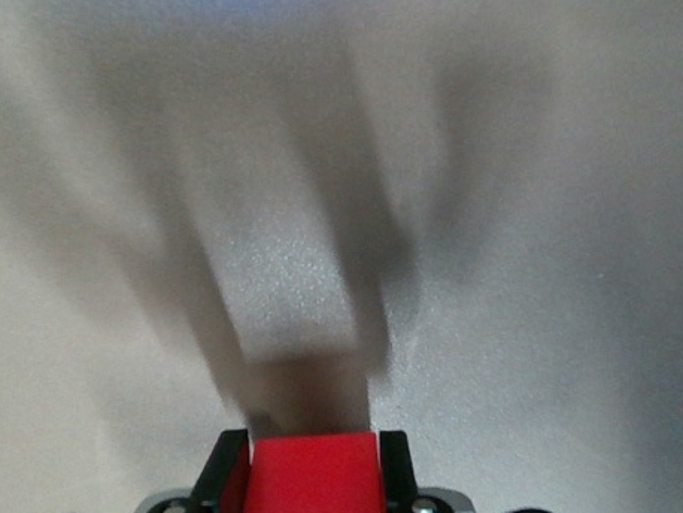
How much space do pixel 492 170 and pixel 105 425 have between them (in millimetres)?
132

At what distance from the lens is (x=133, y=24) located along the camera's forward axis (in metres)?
0.12

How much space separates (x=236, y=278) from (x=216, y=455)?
0.04m

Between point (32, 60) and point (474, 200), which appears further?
point (474, 200)

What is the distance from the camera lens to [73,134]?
0.431ft

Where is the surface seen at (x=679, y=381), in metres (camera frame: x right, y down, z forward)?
(0.108, 0.040, 0.182)

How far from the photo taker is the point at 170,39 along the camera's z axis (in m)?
0.12

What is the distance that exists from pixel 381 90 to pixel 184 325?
81 mm

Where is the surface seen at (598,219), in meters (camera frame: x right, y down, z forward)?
(0.069, -0.010, 0.152)

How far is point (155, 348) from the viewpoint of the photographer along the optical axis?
0.16 m

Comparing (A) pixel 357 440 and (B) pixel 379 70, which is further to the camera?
(A) pixel 357 440

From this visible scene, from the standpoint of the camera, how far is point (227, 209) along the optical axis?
0.14 metres

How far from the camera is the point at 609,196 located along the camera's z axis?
149mm

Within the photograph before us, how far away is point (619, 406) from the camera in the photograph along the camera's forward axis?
0.607 ft

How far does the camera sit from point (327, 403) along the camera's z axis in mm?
174

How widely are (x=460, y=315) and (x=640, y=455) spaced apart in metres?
0.09

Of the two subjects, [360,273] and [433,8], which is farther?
[360,273]

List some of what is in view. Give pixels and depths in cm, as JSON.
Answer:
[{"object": "red cube", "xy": [312, 510], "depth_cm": 13.8}]
